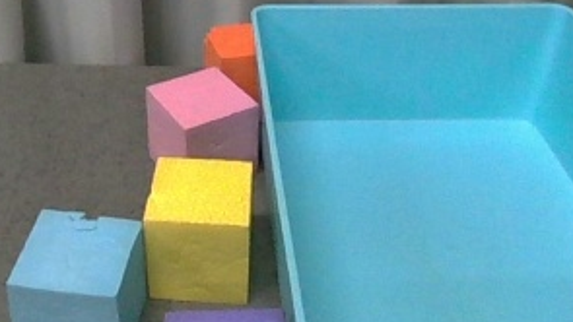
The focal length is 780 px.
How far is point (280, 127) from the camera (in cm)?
62.4
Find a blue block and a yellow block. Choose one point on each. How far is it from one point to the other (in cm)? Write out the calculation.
Blue block: at (78, 289), depth ≈ 40.0 cm
Yellow block: at (199, 210), depth ≈ 44.1 cm
Difference in the image plane ≈ 7.1 cm
Depth difference = 44.1 - 40.0 = 4.1 cm
Straight-line distance = √(difference in the image plane² + depth difference²) = √(7.1² + 4.1²) = 8.2 cm
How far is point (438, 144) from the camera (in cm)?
60.2
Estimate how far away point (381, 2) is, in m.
0.69
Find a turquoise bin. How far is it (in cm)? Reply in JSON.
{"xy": [457, 148], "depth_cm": 59.7}
